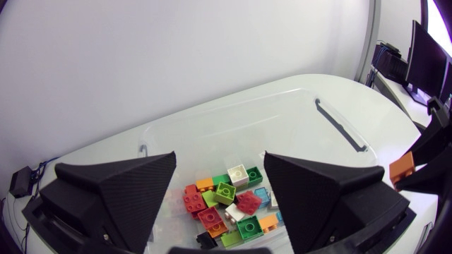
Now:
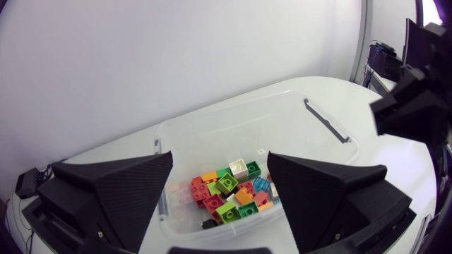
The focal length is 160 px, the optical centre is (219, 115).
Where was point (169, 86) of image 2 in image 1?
[164, 81]
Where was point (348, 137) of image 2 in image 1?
[365, 146]
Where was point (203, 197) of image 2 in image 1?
[198, 209]
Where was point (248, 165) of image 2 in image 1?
[248, 171]
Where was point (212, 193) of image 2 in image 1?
[208, 205]
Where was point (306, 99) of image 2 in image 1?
[317, 100]
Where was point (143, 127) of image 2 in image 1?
[135, 125]
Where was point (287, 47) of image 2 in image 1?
[292, 43]
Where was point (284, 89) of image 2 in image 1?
[288, 87]
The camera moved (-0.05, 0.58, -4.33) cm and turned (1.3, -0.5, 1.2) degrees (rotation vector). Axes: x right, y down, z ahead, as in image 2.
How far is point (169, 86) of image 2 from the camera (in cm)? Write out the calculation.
Match in image 1: (164, 81)
Lens distortion: small
Corrected for the turn = (164, 81) rotated by (-1.3, 0.5, -1.2) degrees = (165, 86)
Parallax in x = 165 - 169 = -4 px, too small to triangulate
Estimated depth ≈ 49.5 cm
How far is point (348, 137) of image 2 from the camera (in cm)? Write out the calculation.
Match in image 1: (365, 146)
Lens distortion: too large to triangulate
Estimated depth ≈ 18.6 cm
